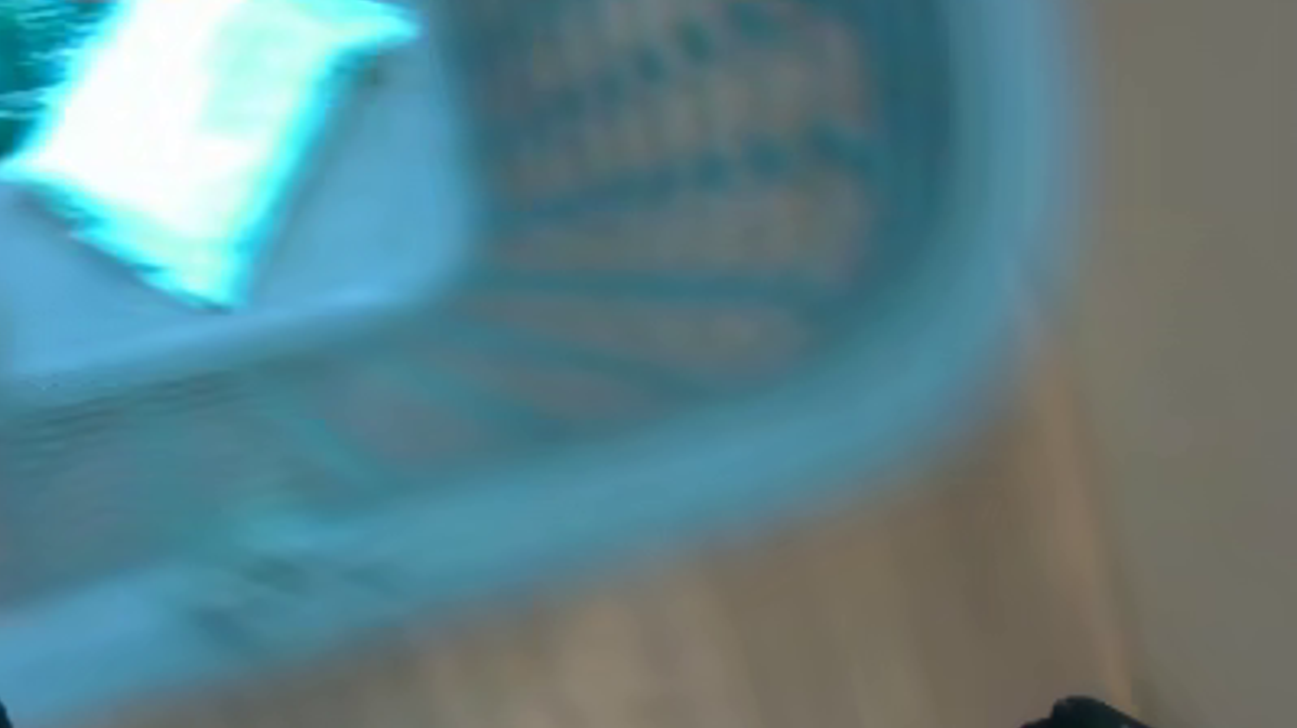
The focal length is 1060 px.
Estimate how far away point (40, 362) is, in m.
0.370
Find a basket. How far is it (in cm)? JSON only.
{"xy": [739, 4], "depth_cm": 25.8}
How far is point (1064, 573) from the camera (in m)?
0.585
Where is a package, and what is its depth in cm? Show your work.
Location: (212, 69)
Endpoints: (96, 29), (300, 162)
Size in the image = √((300 − 96)² + (162 − 29)²) = 244 px
Physical size ≈ 7.9 cm
Distance = focal length × physical size ÷ size in the image = 1060 × 7.9 ÷ 244 = 34.3 cm
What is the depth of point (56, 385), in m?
0.370
